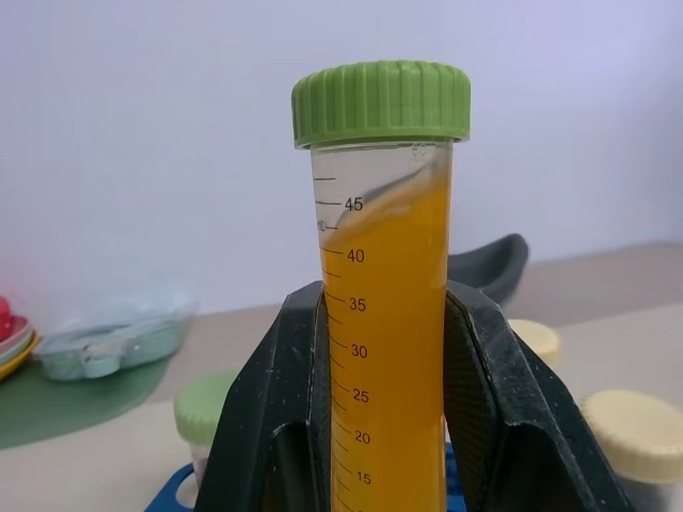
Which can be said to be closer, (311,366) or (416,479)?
(311,366)

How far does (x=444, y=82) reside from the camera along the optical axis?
0.219 feet

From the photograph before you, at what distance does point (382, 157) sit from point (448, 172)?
0.014 meters

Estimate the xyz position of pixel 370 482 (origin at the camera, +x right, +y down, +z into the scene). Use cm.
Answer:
(0.6, 4.6, 8.8)

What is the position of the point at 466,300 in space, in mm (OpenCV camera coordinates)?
(23, 7, 78)

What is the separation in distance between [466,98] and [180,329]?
0.460m

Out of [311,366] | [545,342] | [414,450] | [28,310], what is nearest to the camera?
[311,366]

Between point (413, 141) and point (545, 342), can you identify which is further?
point (545, 342)

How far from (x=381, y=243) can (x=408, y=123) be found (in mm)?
20

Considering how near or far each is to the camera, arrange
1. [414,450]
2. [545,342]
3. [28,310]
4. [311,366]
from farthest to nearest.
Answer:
[28,310] → [545,342] → [414,450] → [311,366]

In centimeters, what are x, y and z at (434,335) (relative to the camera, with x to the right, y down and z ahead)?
(1.7, 1.4, 8.0)

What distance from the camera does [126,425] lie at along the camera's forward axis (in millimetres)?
342

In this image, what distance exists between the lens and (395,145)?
68 mm

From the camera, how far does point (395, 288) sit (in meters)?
0.075

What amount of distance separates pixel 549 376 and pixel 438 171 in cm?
3.6

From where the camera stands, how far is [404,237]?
0.072 meters

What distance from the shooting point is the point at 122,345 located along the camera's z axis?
388mm

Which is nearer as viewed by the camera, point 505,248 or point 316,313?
point 316,313

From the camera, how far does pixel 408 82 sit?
0.211ft

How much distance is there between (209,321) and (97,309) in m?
0.132

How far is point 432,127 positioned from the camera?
0.067 m

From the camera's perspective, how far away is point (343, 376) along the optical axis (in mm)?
84

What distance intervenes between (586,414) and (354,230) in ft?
0.399
